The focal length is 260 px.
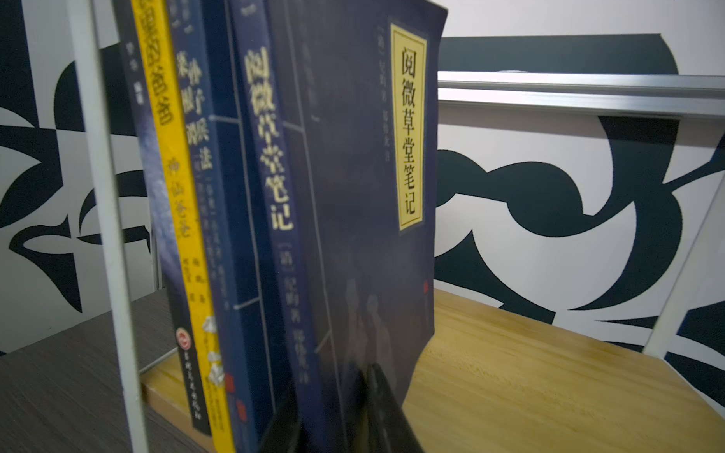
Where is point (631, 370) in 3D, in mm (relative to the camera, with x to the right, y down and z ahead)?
(188, 94, 196)

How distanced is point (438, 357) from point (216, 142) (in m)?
0.169

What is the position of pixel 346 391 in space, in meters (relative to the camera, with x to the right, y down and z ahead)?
(-0.005, 0.043, 0.073)

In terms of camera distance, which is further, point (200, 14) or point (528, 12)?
point (528, 12)

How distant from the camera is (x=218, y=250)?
78mm

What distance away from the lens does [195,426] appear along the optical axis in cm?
10.0

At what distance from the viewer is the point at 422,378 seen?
153mm

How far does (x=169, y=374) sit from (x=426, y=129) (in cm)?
17.5

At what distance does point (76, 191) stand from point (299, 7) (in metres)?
0.584

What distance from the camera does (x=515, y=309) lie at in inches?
14.32

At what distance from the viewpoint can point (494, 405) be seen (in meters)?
0.145

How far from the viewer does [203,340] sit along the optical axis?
8.7cm

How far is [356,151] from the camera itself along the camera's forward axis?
93mm

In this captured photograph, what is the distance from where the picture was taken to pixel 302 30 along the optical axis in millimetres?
66

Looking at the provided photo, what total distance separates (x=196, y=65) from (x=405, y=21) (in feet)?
0.302

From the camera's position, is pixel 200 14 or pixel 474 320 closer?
pixel 200 14

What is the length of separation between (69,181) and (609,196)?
2.514 ft

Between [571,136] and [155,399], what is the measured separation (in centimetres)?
41.8

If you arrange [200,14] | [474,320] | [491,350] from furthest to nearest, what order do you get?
1. [474,320]
2. [491,350]
3. [200,14]

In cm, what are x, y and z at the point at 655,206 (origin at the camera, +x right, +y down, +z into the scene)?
(30.9, -2.0, 29.9)

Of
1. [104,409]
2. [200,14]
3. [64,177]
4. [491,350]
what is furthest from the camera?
[64,177]

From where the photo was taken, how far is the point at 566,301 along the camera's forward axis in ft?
1.123

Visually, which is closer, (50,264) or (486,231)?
(486,231)
